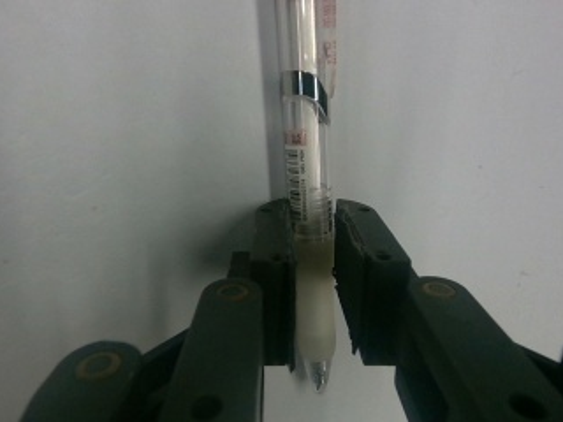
point (x=470, y=127) depth (from camera) (centimeters): 12.4
point (x=92, y=94) / point (x=470, y=127) distance (centimeters): 11.0
depth difference (point (x=495, y=243) farther than point (x=356, y=329)) (centimeters): 6.7
point (x=303, y=299) depth (centimeters): 9.0
point (x=292, y=391) camera distance (centimeters): 12.1
